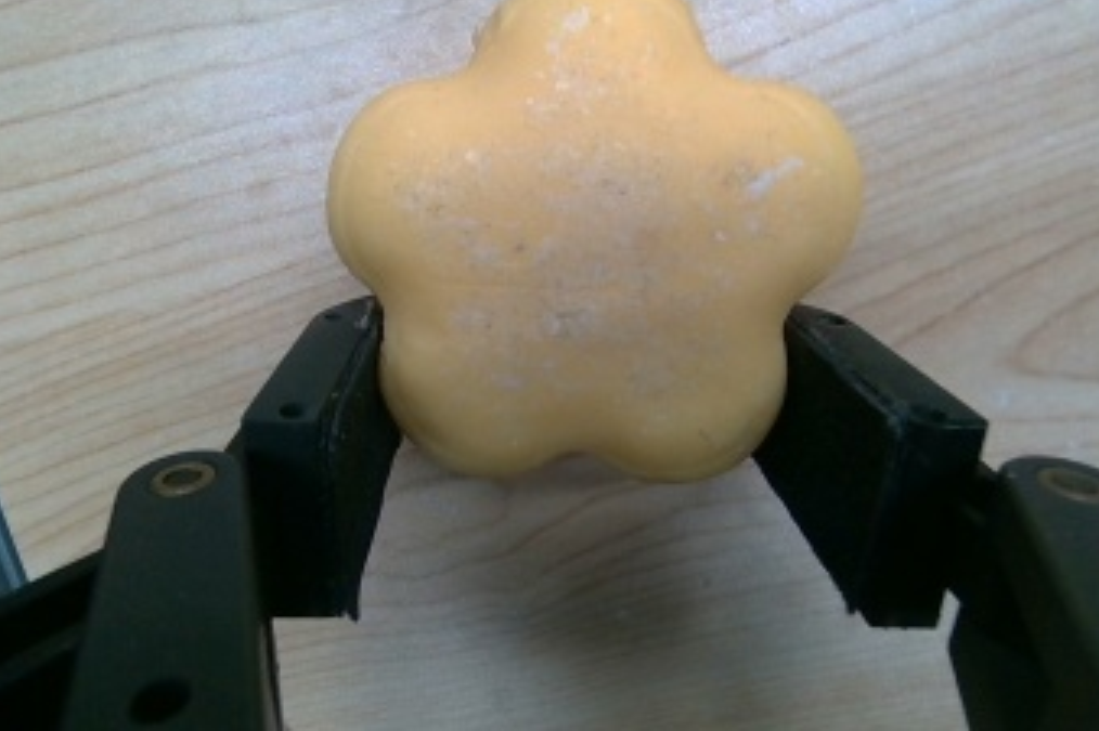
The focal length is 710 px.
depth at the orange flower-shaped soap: 75 millimeters
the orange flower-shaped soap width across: 57 millimeters
